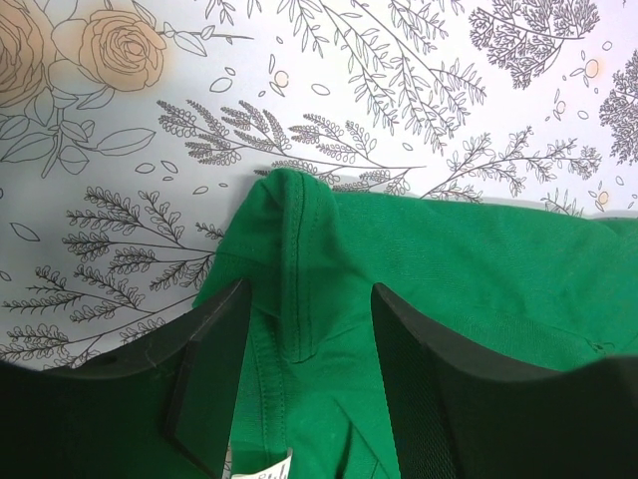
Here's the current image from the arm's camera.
How far do you reckon the spot at pixel column 489, row 223 is from the spot at pixel column 233, row 304 in centimeters? No need to be exact. Answer in JSON. -> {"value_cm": 13}
How far do you reckon the spot at pixel column 358, row 187 is from the spot at pixel column 565, row 430 in centimeters? No need to be exact. Answer in JSON. -> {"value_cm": 14}
How far do you reckon the spot at pixel column 486, row 259 is from the spot at pixel column 203, row 104 in centimeters? No need to be exact. Answer in JSON. -> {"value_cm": 14}
What distance separates the spot at pixel column 233, row 304 from the camera in centimeters? No need to be exact. Answer in JSON. -> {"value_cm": 12}
What distance separates the spot at pixel column 565, row 430 from the camera in centimeters? No need to be exact. Answer in JSON. -> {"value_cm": 4}
Which is further into the scene, the spot at pixel column 203, row 104 or the spot at pixel column 486, row 259? Answer in JSON. -> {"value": "spot at pixel column 486, row 259"}
From the camera, how far is the spot at pixel column 489, row 223 in centimeters? No need to be exact. Answer in JSON. -> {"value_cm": 19}
